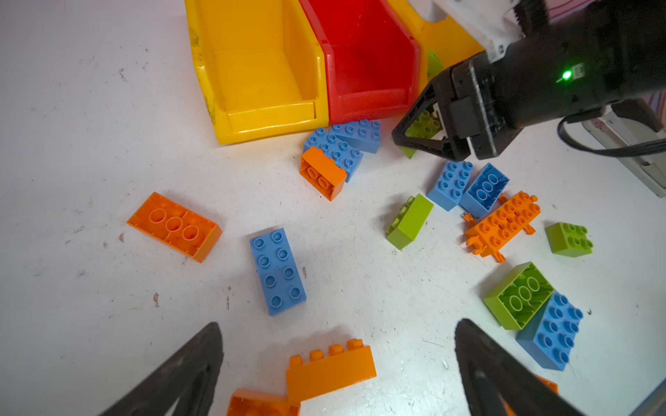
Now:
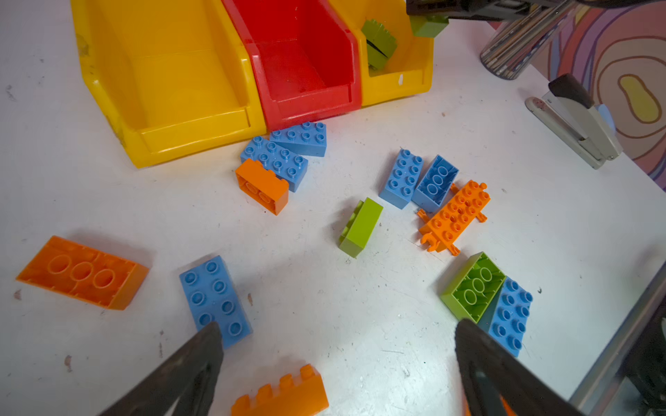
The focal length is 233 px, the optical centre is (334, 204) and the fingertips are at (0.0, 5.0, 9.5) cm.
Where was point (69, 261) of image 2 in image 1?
[165, 215]
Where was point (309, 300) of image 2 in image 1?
[357, 282]
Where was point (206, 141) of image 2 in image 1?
[277, 127]
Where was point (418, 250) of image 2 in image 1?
[463, 252]
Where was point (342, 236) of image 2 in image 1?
[393, 226]
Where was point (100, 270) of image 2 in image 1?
[187, 226]
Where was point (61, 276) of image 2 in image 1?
[159, 225]
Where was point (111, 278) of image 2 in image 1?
[195, 234]
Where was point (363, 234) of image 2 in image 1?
[413, 227]
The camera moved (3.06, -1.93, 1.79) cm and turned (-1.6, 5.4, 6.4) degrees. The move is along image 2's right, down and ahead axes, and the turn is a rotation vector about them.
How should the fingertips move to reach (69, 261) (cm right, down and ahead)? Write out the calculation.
Match in image 1: (165, 215)
Lens distortion: small
With the camera's turn undone = (165, 215) rotated by (1.6, -5.4, -6.4) degrees = (132, 231)
Parallax in x = 132 - 69 = 63 px
Pixels from centre = 132 - 334 = -202 px
Depth = (focal length × move right - pixels from centre × move ahead) / parallax = (233 × 3.06 - (-202) × 1.79) / 63 = (712.98 - (-361.58)) / 63 = 1074.56 / 63 = 17.1 cm
Right of the camera ≈ -19.5 cm
Down from the camera ≈ 4.0 cm
Offset = (right, down, depth) - fingertips = (-19.5, 4.0, 17.1) - (0.0, 5.0, 9.5) = (-19.5, -1.0, 7.6) cm
Would closing now pinch that exact spot? no
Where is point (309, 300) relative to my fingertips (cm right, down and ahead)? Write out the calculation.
Match in image 1: (357, 282)
Lens distortion: small
With the camera's turn undone = (357, 282) rotated by (1.6, -5.4, -6.4) degrees = (343, 273)
Parallax in x = 343 - 309 = 34 px
Pixels from centre = 343 - 334 = 9 px
Depth = (focal length × move right - pixels from centre × move ahead) / parallax = (233 × 3.06 - 9 × 1.79) / 34 = (712.98 - 16.11) / 34 = 696.87 / 34 = 20.5 cm
Right of the camera ≈ -2.1 cm
Down from the camera ≈ 7.9 cm
Offset = (right, down, depth) - fingertips = (-2.1, 7.9, 20.5) - (0.0, 5.0, 9.5) = (-2.1, 2.9, 11.0) cm
Would closing now pinch that exact spot? no
